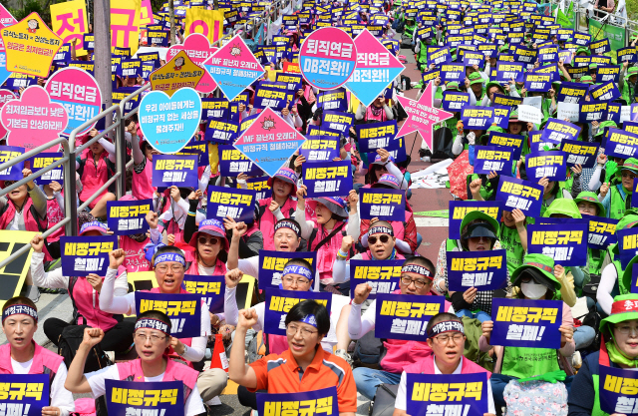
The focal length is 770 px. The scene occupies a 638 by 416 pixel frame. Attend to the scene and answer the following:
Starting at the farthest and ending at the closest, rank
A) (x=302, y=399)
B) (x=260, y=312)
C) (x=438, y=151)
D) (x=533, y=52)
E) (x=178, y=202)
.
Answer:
(x=533, y=52) → (x=438, y=151) → (x=178, y=202) → (x=260, y=312) → (x=302, y=399)

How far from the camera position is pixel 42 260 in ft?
20.8

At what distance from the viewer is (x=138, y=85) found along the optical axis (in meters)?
14.1

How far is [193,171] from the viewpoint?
8.26 metres

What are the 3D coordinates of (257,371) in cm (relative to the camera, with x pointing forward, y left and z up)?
(462, 37, -98)

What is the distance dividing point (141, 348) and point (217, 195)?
2.97 meters

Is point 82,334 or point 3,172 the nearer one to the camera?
point 82,334

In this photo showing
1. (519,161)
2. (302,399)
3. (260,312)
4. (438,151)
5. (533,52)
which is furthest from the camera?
(533,52)

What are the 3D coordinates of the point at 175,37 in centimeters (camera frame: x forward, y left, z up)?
(2155, 399, 475)

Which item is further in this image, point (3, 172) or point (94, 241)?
point (3, 172)

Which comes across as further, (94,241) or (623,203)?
(623,203)

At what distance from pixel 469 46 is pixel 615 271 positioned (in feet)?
42.0

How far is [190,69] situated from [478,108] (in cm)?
410

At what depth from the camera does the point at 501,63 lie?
1480 centimetres

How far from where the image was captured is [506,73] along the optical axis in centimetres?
1491

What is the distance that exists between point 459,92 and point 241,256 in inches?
270

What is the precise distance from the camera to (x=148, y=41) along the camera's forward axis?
19.2m

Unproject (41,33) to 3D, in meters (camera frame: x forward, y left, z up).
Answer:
(11.60, 4.17, 2.62)

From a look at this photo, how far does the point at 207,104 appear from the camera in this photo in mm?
10898

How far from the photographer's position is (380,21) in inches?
976

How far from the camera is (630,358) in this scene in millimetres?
4750

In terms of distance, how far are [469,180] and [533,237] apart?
2.99 m

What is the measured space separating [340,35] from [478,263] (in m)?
5.34
